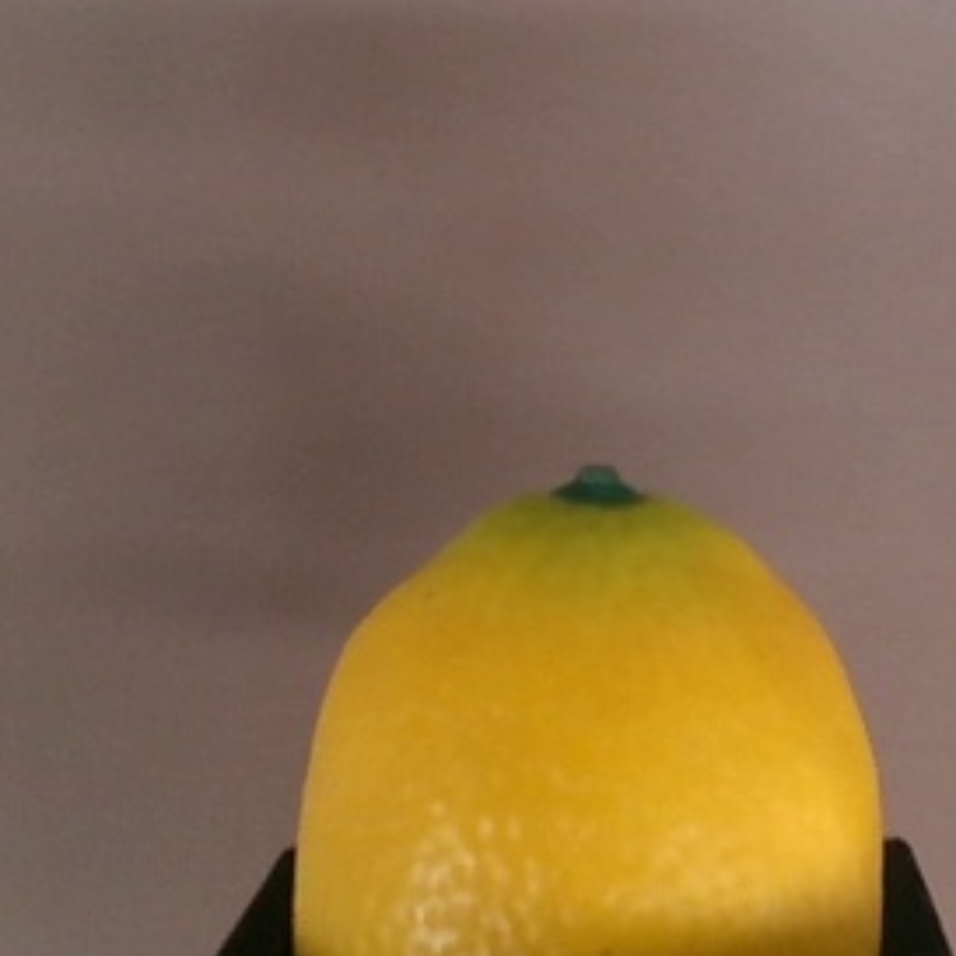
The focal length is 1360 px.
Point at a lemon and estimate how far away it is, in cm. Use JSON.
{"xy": [586, 842], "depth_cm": 11.3}
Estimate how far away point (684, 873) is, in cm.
11.4
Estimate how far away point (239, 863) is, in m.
0.36
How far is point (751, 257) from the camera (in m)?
0.31
